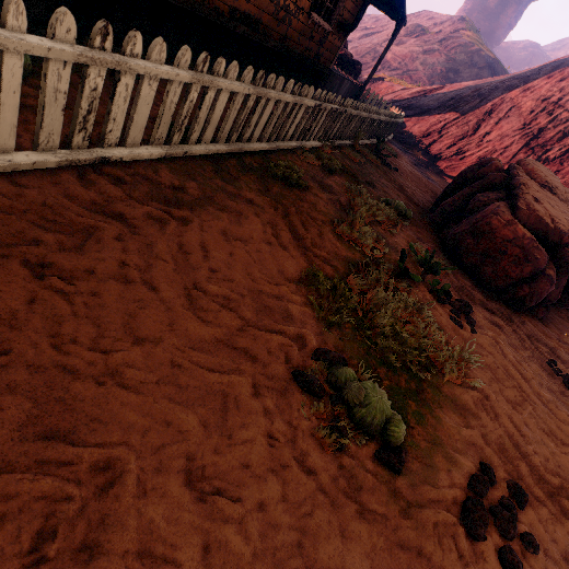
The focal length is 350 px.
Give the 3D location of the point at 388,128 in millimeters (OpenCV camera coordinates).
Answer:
(3588, -5313, 11432)

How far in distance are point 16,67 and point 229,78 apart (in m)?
1.93

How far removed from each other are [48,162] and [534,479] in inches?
167

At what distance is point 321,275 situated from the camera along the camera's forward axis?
3032 millimetres

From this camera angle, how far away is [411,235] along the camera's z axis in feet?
18.4

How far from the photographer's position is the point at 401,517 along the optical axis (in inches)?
74.5

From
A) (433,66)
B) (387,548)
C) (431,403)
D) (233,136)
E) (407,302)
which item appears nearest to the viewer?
(387,548)

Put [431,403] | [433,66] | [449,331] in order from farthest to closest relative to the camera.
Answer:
[433,66], [449,331], [431,403]

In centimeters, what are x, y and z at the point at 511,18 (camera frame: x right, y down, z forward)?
(4153, -4863, 5860)

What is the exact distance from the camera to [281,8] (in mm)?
7083

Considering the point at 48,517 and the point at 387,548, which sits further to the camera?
the point at 387,548

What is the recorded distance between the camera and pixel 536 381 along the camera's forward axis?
404cm

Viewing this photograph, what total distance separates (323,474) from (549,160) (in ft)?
46.5

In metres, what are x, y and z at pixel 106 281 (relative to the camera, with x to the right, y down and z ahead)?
(-1.03, -0.02, 2.14)

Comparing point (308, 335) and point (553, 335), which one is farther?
point (553, 335)

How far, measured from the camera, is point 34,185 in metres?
2.44

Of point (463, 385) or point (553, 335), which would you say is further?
point (553, 335)

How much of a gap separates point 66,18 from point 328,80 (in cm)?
1069

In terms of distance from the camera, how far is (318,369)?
7.72 ft

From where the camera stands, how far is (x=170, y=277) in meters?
2.41

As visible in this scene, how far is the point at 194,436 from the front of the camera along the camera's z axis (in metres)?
1.70

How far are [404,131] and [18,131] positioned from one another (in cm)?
1596

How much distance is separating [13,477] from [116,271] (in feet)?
3.90
